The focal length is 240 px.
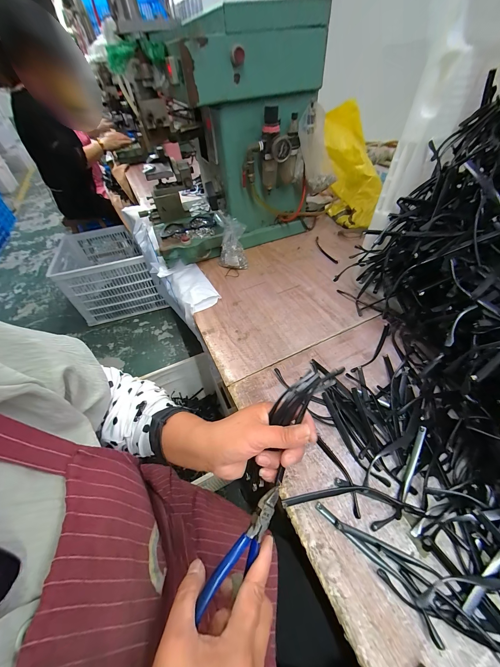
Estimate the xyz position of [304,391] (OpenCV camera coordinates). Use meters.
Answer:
(0.057, 0.061, 0.258)

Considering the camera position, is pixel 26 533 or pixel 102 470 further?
pixel 102 470

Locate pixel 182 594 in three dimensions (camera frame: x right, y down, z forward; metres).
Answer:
(-0.054, 0.207, 0.196)

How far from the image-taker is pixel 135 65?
491 millimetres

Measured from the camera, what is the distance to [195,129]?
0.63m

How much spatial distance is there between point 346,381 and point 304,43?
0.73 metres

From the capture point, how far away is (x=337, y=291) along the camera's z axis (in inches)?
21.68

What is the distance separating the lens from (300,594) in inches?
12.67

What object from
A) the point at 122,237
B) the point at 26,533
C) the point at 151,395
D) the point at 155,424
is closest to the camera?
the point at 26,533

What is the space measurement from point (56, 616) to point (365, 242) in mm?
598

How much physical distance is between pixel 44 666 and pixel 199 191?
3.750 ft

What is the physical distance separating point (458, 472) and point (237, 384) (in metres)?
0.32

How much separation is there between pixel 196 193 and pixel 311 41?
1.920 ft

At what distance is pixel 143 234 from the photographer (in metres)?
0.91

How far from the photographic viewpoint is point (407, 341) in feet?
1.50

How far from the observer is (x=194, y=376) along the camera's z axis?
103.4 centimetres

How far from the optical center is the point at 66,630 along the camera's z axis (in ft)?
0.50

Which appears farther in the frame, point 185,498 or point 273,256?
point 273,256

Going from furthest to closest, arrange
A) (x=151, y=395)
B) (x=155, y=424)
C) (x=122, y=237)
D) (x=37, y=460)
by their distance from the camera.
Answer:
(x=122, y=237), (x=151, y=395), (x=155, y=424), (x=37, y=460)

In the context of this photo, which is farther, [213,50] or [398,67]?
[398,67]

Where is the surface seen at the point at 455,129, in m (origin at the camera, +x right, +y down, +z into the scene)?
(0.310, -0.309, 0.367)

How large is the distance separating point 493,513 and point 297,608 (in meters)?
0.26

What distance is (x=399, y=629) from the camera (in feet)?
0.78
